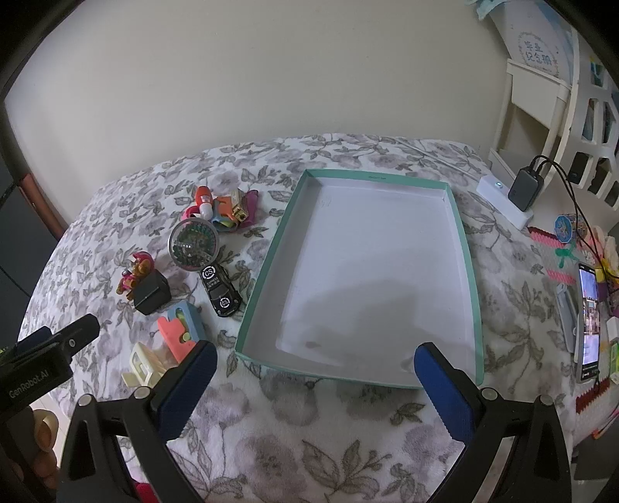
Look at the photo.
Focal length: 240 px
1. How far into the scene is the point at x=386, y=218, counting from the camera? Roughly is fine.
0.30 m
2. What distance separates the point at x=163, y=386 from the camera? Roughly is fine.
0.07 m
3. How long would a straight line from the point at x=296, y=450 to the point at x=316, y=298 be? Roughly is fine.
0.15 m
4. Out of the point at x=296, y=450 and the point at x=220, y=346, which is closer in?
the point at x=296, y=450
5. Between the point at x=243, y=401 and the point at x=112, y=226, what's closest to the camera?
the point at x=243, y=401
